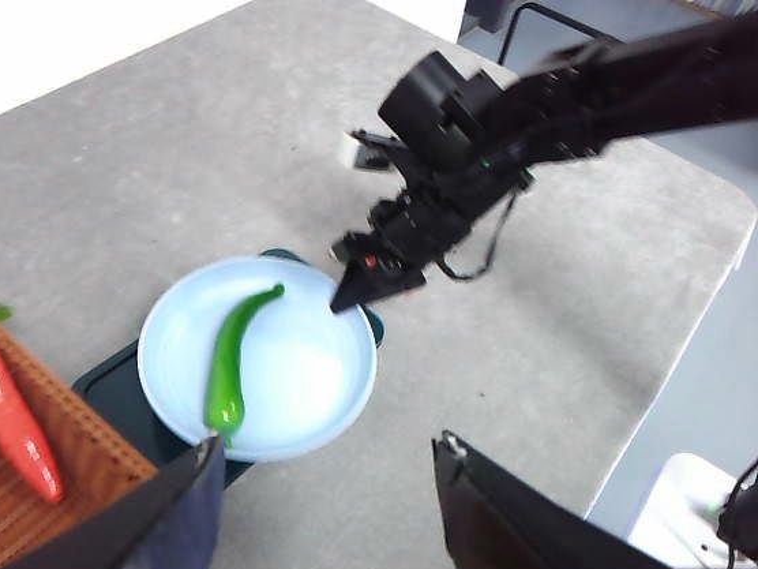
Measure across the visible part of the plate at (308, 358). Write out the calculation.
Physical size ≈ 19.4 cm
Edge pixels: (138, 358), (375, 358)
Size in the image = 375 - 138 = 237 px
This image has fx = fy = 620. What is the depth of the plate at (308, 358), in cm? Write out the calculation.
Depth = focal length × physical size / size in the image = 620 × 19.4 / 237 = 50.8 cm
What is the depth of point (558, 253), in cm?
69.8
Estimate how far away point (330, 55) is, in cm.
89.8
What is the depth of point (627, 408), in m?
0.58
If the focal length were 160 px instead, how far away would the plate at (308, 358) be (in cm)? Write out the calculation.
Depth = focal length × physical size / size in the image = 160 × 19.4 / 237 = 13.1 cm
